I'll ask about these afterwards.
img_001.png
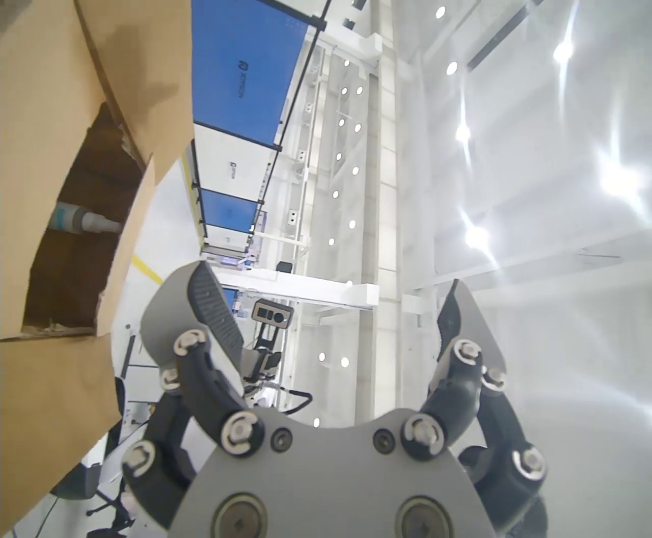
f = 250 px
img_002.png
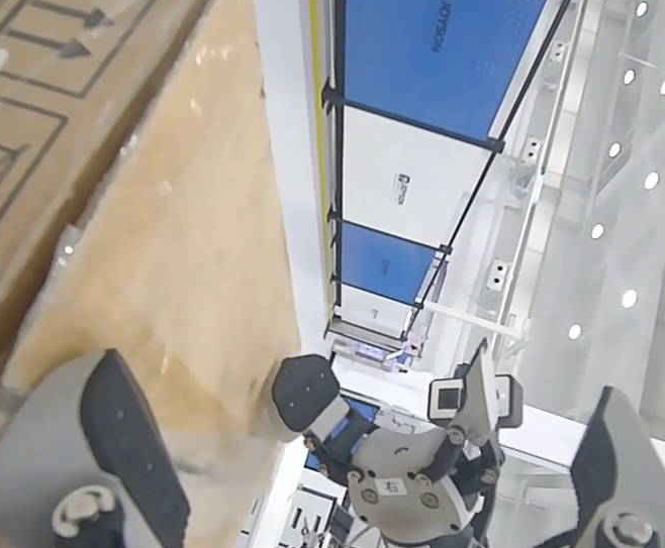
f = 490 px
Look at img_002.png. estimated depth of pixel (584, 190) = 24.0 ft
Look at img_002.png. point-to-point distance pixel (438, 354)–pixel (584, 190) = 10.9 ft
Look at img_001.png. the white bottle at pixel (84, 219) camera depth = 1.0 ft
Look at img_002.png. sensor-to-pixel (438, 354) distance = 22.4 ft
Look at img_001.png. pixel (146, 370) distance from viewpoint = 8.5 ft
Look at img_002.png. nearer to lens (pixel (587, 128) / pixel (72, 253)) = Pixel (72, 253)
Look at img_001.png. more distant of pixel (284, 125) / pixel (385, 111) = Pixel (385, 111)
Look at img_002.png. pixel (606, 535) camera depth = 0.2 ft
